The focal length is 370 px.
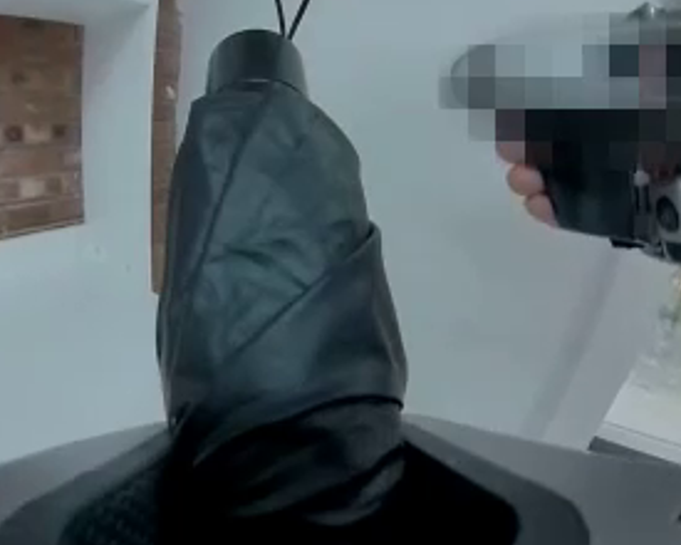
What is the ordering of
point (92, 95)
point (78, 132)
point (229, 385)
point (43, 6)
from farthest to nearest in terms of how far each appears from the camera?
point (78, 132) > point (92, 95) > point (43, 6) > point (229, 385)

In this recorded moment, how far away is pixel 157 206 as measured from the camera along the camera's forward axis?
951 millimetres

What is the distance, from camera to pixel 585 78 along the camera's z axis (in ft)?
0.41

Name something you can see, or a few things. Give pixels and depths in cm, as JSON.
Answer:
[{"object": "umbrella", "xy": [268, 283], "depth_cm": 8.8}]

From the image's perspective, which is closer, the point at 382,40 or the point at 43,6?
the point at 43,6

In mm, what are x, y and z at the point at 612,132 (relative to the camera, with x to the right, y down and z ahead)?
(119, -56, 139)

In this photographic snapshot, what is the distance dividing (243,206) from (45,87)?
2.716 feet

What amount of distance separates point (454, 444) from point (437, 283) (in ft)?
2.15

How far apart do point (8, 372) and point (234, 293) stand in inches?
20.42

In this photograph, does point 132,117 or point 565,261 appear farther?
point 565,261

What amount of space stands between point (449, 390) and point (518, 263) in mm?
300

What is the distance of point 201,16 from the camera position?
0.77 m

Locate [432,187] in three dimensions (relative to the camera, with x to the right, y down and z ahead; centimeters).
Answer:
(17.1, -15.5, 67.7)

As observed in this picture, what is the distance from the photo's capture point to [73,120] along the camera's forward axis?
64.7cm

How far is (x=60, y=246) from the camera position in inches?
24.77

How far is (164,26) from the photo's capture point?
75.8cm

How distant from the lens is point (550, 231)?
60.8 centimetres

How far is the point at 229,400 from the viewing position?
8.3 cm
